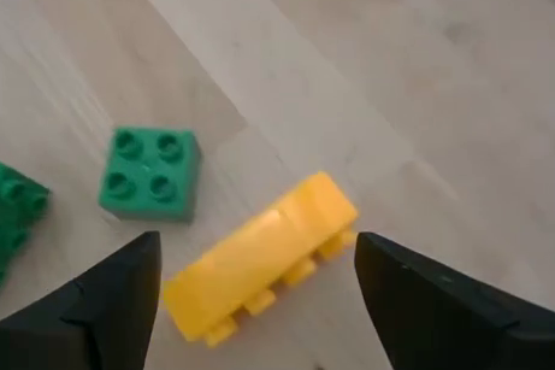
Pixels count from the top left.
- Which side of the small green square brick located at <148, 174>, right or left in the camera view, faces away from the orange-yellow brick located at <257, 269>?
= left
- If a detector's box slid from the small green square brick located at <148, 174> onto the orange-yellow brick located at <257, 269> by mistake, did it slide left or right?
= right
